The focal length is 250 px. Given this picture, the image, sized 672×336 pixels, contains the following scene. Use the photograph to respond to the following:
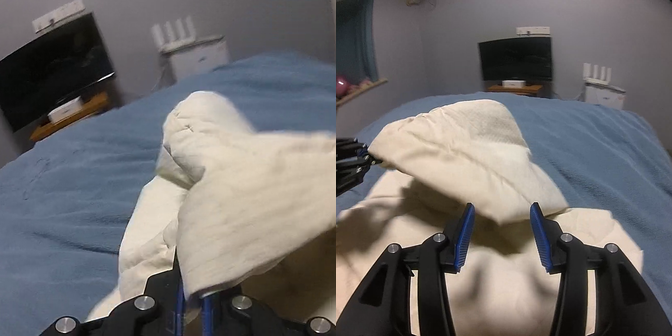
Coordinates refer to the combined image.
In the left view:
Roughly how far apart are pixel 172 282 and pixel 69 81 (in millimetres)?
1451

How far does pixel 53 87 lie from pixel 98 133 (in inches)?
34.37

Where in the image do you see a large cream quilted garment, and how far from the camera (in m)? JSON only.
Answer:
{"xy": [275, 194], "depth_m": 0.099}

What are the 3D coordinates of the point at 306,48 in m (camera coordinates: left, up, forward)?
(-1.103, 1.027, 1.686)

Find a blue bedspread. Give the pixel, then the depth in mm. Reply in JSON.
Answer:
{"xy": [29, 218], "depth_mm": 446}

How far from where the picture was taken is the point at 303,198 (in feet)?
0.322

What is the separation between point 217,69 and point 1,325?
0.903 meters

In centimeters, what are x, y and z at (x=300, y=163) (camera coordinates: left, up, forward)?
(-6.5, 0.3, 11.1)

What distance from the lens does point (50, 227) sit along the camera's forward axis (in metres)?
0.401

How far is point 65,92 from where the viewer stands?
4.349 ft

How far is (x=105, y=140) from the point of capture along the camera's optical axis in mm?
602

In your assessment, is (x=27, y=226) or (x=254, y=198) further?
(x=27, y=226)

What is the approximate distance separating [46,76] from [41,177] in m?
0.941

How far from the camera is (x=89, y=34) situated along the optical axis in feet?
3.980

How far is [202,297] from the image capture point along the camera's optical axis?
0.247 feet

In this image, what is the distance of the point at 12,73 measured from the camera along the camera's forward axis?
3.810ft

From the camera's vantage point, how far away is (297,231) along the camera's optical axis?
90 millimetres

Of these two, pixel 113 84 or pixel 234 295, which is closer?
pixel 234 295

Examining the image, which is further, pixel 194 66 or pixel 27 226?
pixel 194 66
